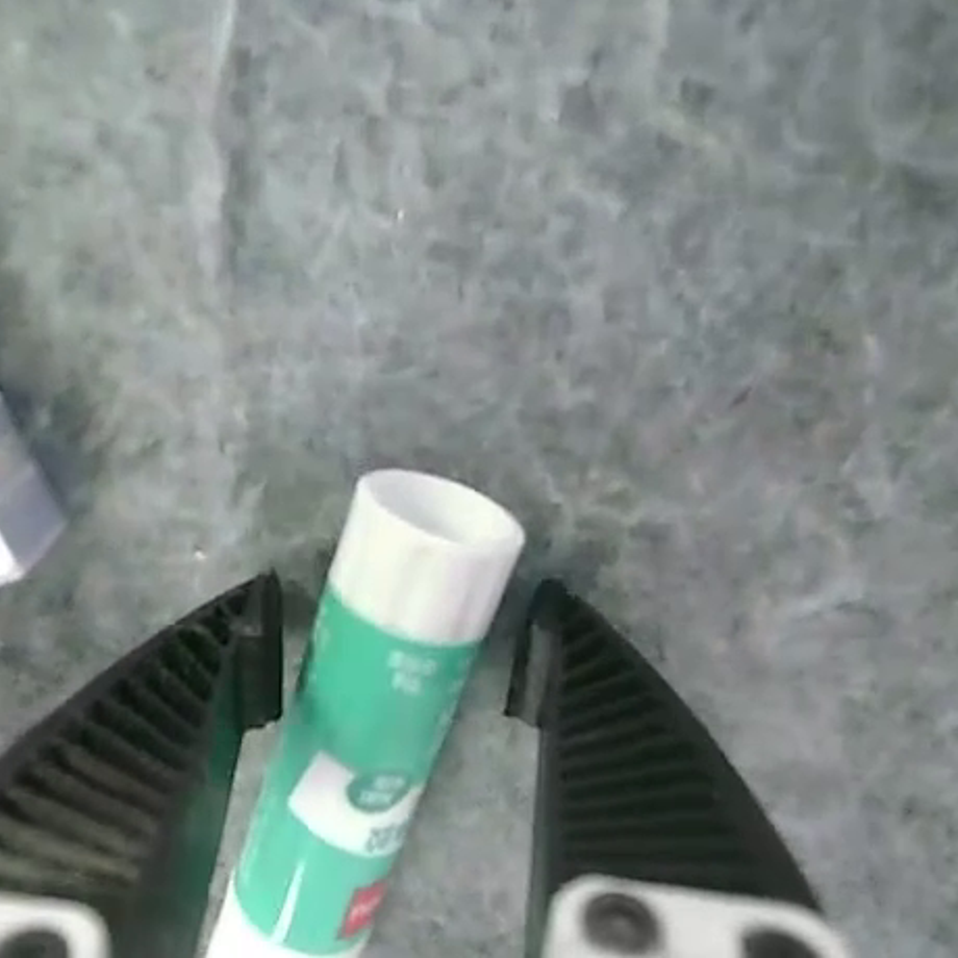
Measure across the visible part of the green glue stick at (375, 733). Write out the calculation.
Actual size ≈ 2.0 cm
Endpoints: (289, 705), (437, 754)
Size in the image = √((437 − 289)² + (754 − 705)²) = 156 px
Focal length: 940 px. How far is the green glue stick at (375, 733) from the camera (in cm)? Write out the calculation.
Distance from the camera = focal length × actual size / size in the image = 940 × 2.0 / 156 = 12.1 cm
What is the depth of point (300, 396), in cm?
11.7
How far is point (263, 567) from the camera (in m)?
0.124
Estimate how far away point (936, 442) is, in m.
0.119
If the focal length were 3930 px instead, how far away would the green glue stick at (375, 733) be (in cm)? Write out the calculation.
Distance from the camera = focal length × actual size / size in the image = 3930 × 2.0 / 156 = 50.4 cm
